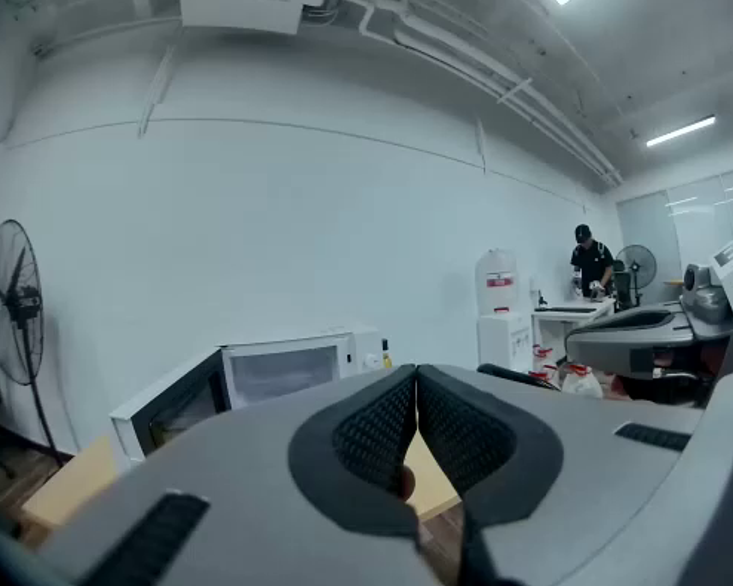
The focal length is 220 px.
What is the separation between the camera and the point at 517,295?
4.519 feet

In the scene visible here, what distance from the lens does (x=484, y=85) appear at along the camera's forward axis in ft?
3.793

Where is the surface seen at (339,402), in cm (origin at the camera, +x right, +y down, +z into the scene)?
(-1.1, 4.0, 8.1)

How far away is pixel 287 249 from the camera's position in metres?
1.154

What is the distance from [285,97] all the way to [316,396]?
5.527 ft

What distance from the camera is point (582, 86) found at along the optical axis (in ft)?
3.868

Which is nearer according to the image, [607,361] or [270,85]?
[607,361]

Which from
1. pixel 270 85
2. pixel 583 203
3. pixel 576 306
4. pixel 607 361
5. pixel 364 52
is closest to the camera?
pixel 607 361

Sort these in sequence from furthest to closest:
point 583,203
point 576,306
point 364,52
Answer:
point 583,203
point 576,306
point 364,52

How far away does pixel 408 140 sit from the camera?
135.9 cm

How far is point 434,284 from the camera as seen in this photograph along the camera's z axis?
1.429 metres

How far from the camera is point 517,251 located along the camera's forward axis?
1.703 meters

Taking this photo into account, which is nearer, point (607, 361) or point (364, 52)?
point (607, 361)

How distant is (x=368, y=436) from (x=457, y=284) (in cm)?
155.2

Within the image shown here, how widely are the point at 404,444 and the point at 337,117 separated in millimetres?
1638

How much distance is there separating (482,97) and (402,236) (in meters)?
1.982

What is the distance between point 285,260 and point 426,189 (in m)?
1.030

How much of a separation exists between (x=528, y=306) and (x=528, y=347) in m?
0.431

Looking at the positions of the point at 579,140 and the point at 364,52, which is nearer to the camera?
the point at 364,52

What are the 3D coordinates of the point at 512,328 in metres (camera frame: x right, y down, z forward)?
(0.960, 0.270, 1.308)

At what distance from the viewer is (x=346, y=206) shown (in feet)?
4.063

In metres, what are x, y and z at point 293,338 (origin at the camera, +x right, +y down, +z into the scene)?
(-0.189, 0.120, 0.584)

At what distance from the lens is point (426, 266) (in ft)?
4.622
